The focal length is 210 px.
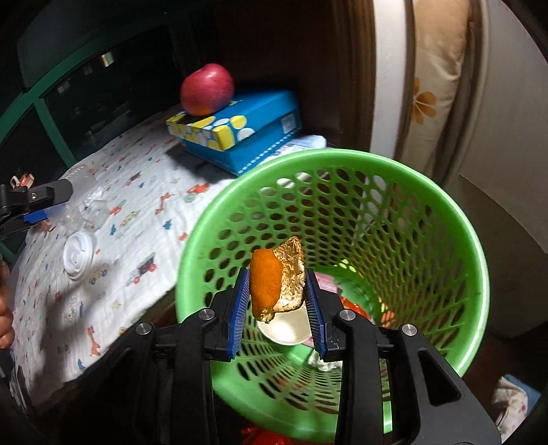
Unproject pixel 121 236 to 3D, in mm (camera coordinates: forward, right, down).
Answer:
(289, -264, 25)

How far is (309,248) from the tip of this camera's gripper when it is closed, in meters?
0.219

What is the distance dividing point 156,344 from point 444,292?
238 millimetres

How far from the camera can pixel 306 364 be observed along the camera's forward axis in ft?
0.795

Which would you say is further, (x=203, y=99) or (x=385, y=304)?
(x=385, y=304)

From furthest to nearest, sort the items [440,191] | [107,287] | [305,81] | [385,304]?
[385,304], [305,81], [107,287], [440,191]

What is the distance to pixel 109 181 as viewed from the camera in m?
0.437

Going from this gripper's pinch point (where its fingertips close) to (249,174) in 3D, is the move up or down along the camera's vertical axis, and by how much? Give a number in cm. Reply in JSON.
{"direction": "up", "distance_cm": 8.6}

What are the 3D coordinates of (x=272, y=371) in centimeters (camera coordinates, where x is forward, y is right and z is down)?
(16.7, -0.4, 14.6)

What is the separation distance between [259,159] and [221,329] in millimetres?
283

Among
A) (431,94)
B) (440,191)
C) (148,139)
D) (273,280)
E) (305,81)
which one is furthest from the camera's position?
(148,139)

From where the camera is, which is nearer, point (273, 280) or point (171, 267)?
point (273, 280)

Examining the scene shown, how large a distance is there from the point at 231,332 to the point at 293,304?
0.047m

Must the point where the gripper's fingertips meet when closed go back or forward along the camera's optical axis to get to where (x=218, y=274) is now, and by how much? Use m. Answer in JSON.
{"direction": "forward", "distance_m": 0.067}

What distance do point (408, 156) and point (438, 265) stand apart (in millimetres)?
481

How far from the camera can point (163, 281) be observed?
0.215 metres

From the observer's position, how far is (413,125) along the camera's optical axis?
17.36 inches

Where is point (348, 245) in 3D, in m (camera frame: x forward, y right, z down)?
(0.321, 0.115, 0.039)

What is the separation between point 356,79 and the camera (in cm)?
23.5

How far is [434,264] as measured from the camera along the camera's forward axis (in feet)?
0.603

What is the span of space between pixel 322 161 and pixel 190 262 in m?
0.174

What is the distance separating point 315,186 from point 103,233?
1.279 ft

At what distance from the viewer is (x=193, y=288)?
0.501 ft

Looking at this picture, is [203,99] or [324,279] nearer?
[203,99]

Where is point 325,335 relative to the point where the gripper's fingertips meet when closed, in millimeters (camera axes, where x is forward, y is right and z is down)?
(-60, 17, 6)

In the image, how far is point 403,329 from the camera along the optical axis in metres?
0.063

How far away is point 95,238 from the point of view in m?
0.295
